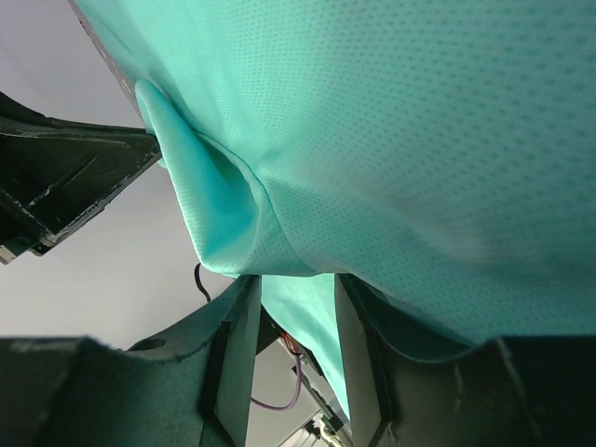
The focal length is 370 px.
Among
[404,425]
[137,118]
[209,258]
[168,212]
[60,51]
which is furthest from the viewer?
[168,212]

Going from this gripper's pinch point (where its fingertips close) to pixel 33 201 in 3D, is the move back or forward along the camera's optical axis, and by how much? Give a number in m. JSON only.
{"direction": "forward", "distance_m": 0.053}

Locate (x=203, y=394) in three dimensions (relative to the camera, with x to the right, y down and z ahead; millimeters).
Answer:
(-17, 29, 63)

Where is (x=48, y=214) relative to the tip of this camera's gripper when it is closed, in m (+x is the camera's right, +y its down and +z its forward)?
(-0.144, -0.027, 0.058)

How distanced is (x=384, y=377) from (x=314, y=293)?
0.162 metres

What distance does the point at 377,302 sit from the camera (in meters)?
0.103

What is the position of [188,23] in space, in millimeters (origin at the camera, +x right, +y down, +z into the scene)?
(-38, -68, 121)

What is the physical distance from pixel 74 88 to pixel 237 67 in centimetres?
50.1

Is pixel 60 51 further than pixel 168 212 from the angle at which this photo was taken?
No

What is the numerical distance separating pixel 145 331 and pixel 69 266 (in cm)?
22.2

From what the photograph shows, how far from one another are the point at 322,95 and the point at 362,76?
0.015 metres

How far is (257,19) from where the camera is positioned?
86mm

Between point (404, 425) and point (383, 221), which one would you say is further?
point (383, 221)

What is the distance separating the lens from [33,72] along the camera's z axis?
0.461 meters

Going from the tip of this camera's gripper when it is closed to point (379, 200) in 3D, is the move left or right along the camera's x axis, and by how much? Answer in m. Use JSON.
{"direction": "right", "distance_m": 0.020}

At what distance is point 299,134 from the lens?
100mm

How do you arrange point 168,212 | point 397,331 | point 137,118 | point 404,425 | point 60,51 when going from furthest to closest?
point 168,212
point 137,118
point 60,51
point 397,331
point 404,425

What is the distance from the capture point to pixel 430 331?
0.082 m

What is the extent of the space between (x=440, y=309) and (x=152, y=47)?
161mm

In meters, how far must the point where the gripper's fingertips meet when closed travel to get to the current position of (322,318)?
0.107

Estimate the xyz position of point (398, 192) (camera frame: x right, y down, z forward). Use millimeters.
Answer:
(20, -7, 76)

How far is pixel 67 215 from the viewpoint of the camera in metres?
0.214

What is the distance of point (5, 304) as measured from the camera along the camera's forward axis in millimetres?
583

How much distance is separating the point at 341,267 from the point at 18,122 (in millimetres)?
206

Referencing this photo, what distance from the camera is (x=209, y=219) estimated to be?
0.156m

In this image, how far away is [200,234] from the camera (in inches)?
6.13

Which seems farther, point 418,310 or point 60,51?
point 60,51
